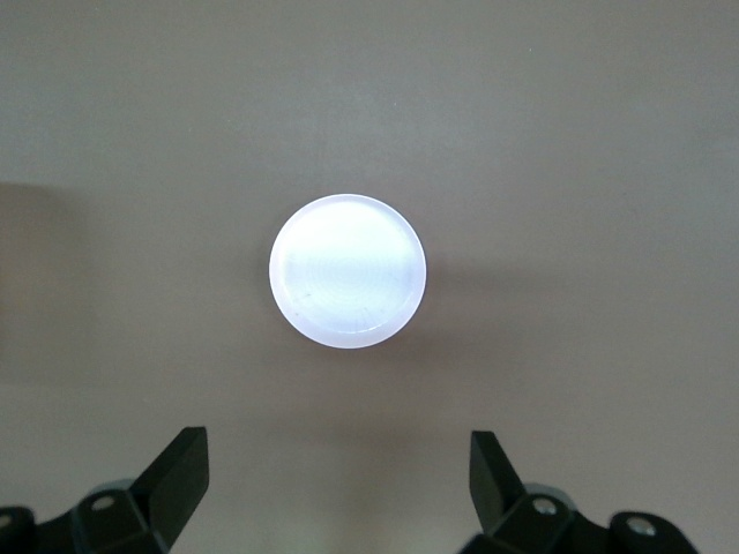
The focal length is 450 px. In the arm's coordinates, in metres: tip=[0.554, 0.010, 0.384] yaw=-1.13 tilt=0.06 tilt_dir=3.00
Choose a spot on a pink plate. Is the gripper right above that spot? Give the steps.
Pink plate: pixel (348, 271)
Where the gripper would land: (370, 275)
Offset right in the picture ≈ -0.027 m
Offset up in the picture ≈ 0.005 m
Picture right, in the arm's axes = (cos(yaw), sin(yaw)) = (cos(-1.13), sin(-1.13)) = (0.427, -0.904)
Picture up, in the arm's axes = (-sin(yaw), cos(yaw)) = (0.904, 0.427)
Move = offset right * picture right + offset up * picture up = -0.027 * (0.427, -0.904) + 0.005 * (0.904, 0.427) = (-0.007, 0.027) m
New position = tip + move = (0.554, 0.010) + (-0.007, 0.027) = (0.547, 0.037) m
Distance to move = sqrt((-0.007)^2 + 0.027^2) = 0.028 m
Lined up (within 0.02 m)? 0.028 >= 0.02, so no
